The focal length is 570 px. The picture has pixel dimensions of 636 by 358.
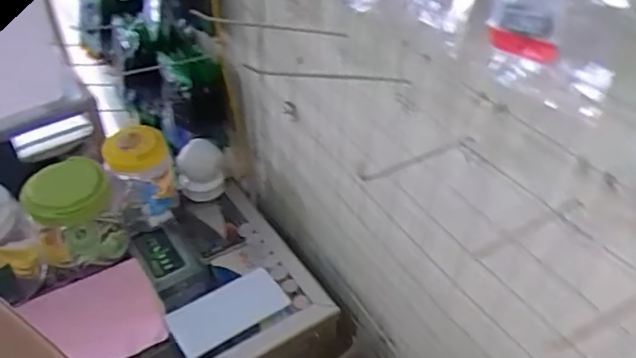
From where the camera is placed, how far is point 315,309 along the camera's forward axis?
0.823 metres

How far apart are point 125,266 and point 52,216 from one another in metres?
0.136

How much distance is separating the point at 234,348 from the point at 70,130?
1.091 meters

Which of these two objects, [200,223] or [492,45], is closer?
[492,45]

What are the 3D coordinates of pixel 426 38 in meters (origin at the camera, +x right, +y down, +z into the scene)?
(0.096, -0.124, 0.504)

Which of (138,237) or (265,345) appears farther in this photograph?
(138,237)

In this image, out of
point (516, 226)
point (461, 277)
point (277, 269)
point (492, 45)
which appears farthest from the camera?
point (277, 269)

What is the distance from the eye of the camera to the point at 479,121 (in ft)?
1.706

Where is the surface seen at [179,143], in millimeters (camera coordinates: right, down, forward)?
(-242, -63, 998)

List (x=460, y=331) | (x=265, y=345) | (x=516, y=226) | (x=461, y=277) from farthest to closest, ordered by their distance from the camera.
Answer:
(x=265, y=345)
(x=460, y=331)
(x=461, y=277)
(x=516, y=226)

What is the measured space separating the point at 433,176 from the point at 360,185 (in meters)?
0.139

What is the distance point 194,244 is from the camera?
0.964 m

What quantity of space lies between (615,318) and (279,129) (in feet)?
1.841

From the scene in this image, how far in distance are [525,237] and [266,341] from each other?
40.6 cm

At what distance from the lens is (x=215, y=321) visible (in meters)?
0.824

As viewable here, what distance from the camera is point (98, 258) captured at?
0.850 metres

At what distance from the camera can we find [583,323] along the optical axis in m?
0.500

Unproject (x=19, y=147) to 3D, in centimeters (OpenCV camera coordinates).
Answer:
(-80.2, -8.4, 153.4)

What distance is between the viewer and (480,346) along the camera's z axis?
0.659 meters

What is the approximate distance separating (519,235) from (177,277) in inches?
22.58

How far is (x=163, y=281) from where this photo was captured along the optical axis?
0.918 metres

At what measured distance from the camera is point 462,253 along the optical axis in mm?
598

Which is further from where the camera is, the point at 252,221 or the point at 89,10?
the point at 89,10
